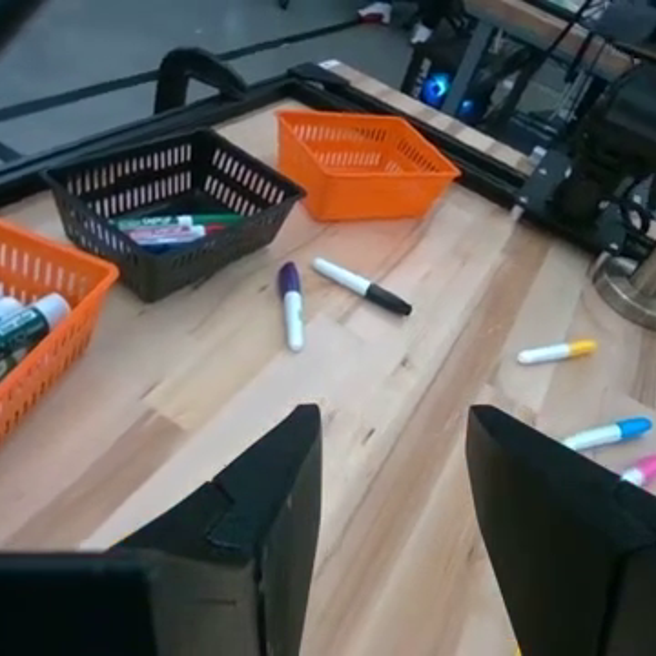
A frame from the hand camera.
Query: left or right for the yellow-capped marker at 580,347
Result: I'm going with right.
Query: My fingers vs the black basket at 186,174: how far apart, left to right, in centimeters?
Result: About 14.5 cm to the left, I think.
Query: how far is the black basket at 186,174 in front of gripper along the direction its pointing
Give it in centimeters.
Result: 41.1 cm.
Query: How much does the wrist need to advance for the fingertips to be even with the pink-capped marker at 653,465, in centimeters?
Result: Roughly 26.2 cm.
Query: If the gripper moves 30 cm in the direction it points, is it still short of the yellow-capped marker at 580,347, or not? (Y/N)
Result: Y
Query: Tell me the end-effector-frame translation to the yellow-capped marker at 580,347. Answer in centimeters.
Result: It's 18.5 cm to the right, 12.5 cm down and 36.7 cm forward in the gripper's frame.
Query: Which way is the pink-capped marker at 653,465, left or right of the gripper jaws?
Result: Right for the pink-capped marker at 653,465.
